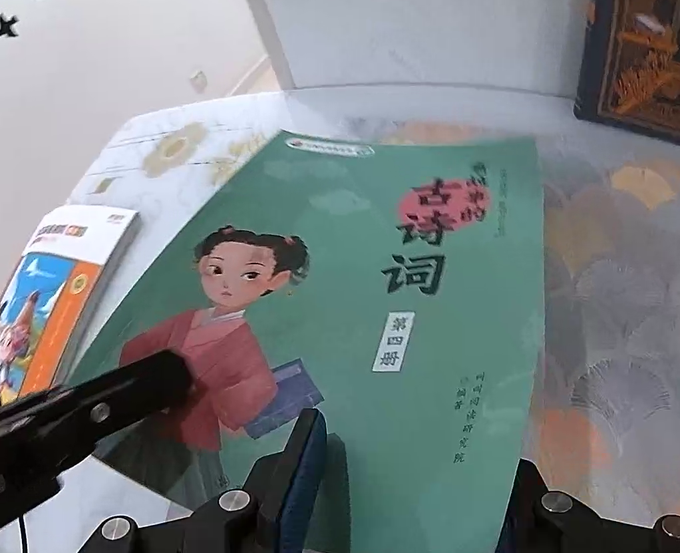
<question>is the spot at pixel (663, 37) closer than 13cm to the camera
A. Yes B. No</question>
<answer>B</answer>
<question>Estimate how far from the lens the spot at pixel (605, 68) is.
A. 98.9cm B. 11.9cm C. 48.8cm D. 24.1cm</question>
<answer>D</answer>
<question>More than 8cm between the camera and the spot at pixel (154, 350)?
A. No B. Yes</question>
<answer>B</answer>
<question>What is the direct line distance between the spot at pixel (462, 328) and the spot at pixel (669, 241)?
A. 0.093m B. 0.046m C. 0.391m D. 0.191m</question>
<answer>D</answer>
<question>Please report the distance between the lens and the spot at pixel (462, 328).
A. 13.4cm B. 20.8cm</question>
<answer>A</answer>
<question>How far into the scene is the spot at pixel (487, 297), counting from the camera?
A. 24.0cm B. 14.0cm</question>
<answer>B</answer>
